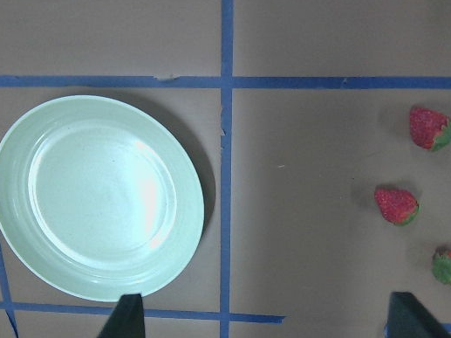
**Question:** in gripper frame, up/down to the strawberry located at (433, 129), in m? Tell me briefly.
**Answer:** About 0.063 meters up.

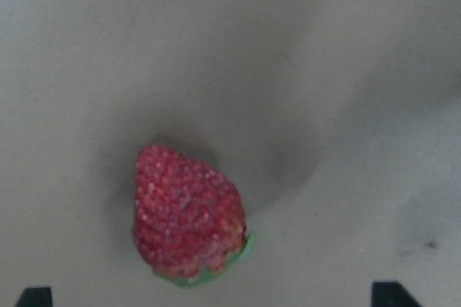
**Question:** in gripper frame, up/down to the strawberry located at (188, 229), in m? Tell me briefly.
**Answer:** About 0.031 meters up.

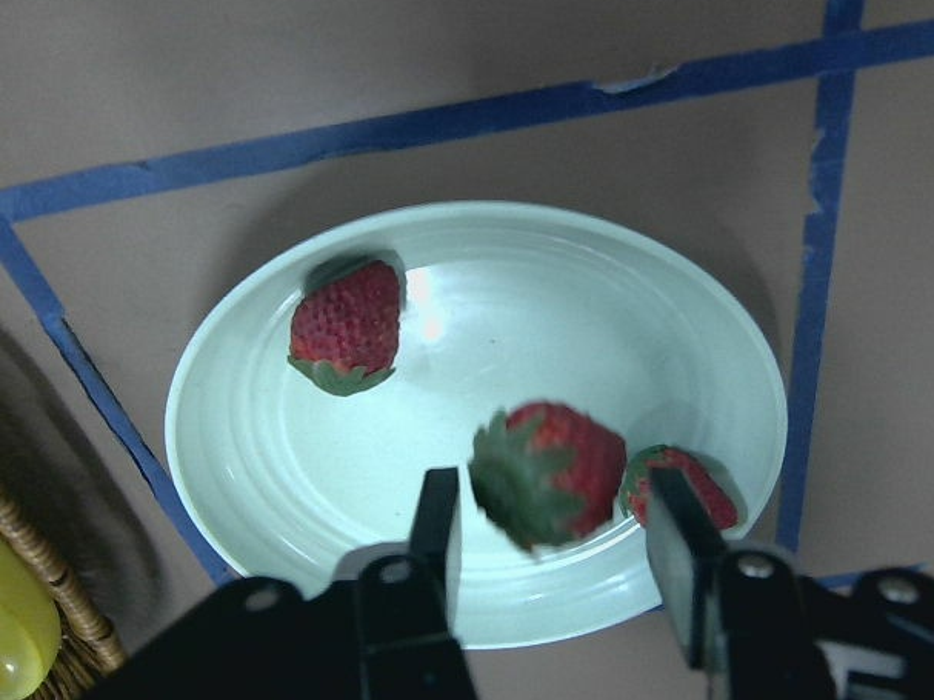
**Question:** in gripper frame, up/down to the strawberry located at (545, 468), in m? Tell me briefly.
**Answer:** About 0.014 meters up.

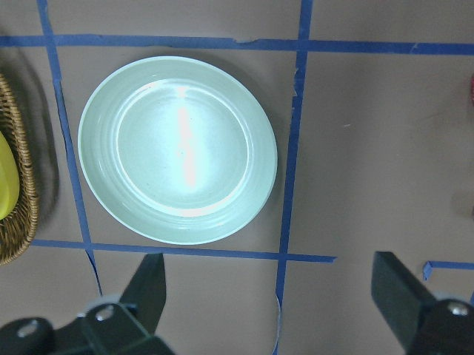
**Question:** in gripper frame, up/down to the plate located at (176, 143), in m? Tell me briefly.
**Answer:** About 0.031 meters up.

